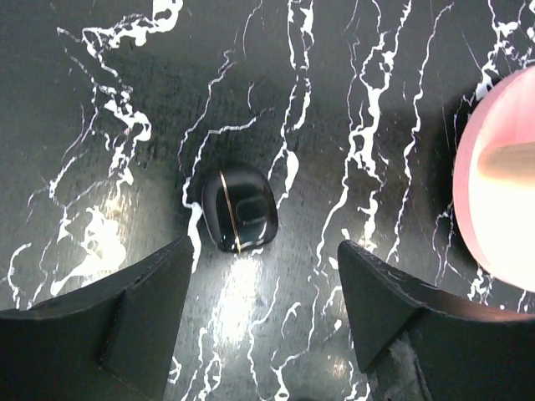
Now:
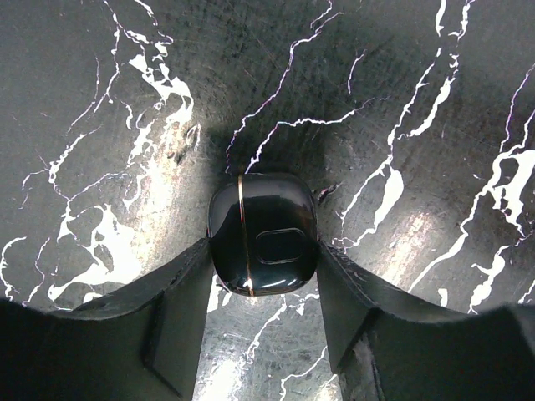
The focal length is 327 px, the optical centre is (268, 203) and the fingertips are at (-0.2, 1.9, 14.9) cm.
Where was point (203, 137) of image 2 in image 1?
[161, 148]
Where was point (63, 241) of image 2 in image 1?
[62, 242]
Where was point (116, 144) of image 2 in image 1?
[99, 161]
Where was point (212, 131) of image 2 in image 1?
[166, 143]
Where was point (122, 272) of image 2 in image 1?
[111, 259]
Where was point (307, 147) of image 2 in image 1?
[230, 145]
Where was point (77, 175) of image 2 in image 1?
[71, 188]
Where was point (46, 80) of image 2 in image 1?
[45, 124]
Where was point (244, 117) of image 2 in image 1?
[186, 131]
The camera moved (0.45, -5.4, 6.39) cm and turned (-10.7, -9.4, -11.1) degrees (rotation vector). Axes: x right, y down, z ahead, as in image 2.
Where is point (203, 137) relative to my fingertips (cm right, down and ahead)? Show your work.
Same point in image 1: (161, 148)
Lens distortion: small
Corrected for the turn = (161, 148) rotated by (10.7, 9.4, 11.1) degrees = (232, 71)
Shift in y = 71 - 137 = -66 px
Pixels from centre = 71 - 203 = -132 px
Depth = (focal length * move down - pixels from centre * move ahead) / shift = (327 * (-5.4) - (-132) * 6.39) / (-66) = (-1765.8 - (-843.48)) / (-66) = -922.32 / (-66) = 14.0 cm
Right of the camera = (x - centre x) * depth / focal length = (203 - 268) * 14.0 / 327 = -2.8 cm
Down from the camera = (y - centre y) * depth / focal length = (137 - 203) * 14.0 / 327 = -2.8 cm
From the fingertips = (right, down, depth) - fingertips = (-2.8, -2.8, 14.0) - (-0.2, 1.9, 14.9) = (-2.6, -4.7, -0.9) cm
Is that point where the fingertips would close? no
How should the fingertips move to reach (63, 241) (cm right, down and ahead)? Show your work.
Same point in image 1: (62, 242)
Lens distortion: small
Corrected for the turn = (62, 242) rotated by (10.7, 9.4, 11.1) degrees = (132, 148)
Shift in y = 148 - 241 = -93 px
Pixels from centre = 148 - 203 = -55 px
Depth = (focal length * move down - pixels from centre * move ahead) / shift = (327 * (-5.4) - (-55) * 6.39) / (-93) = (-1765.8 - (-351.45)) / (-93) = -1414.35 / (-93) = 15.2 cm
Right of the camera = (x - centre x) * depth / focal length = (63 - 268) * 15.2 / 327 = -9.5 cm
Down from the camera = (y - centre y) * depth / focal length = (241 - 203) * 15.2 / 327 = 1.8 cm
From the fingertips = (right, down, depth) - fingertips = (-9.5, 1.8, 15.2) - (-0.2, 1.9, 14.9) = (-9.3, -0.1, 0.3) cm
Is that point where the fingertips would close? no
